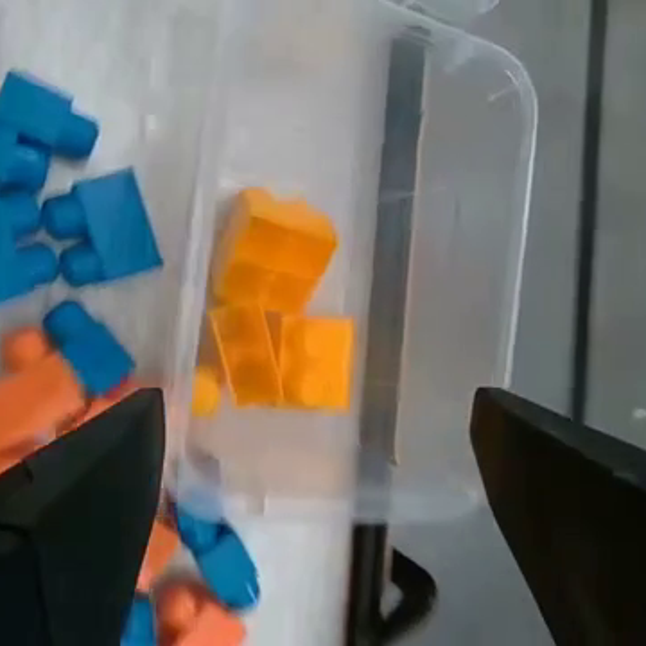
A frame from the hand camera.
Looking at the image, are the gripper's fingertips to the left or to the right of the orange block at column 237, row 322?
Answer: right
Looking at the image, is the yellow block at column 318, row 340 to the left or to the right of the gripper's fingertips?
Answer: right
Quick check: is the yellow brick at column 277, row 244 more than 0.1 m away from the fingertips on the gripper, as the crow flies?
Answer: yes
